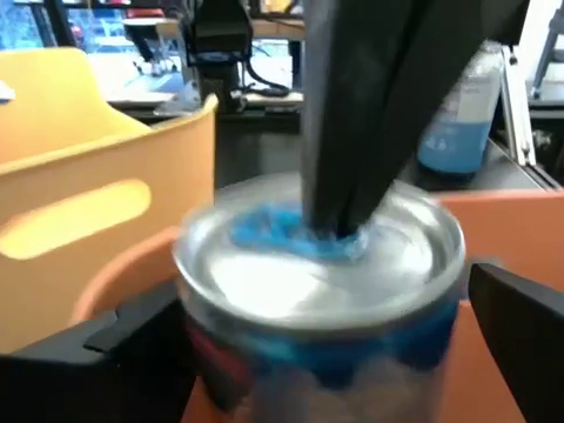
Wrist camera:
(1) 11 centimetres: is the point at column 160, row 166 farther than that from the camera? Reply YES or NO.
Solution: YES.
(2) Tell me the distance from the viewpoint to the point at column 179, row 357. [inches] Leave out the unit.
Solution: 3.2
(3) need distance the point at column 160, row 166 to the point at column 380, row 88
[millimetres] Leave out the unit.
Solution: 152
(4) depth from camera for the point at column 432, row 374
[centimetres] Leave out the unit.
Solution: 7.5
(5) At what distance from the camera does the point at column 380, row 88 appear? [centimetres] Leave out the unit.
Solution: 6.1
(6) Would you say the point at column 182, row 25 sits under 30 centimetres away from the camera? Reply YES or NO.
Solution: NO.
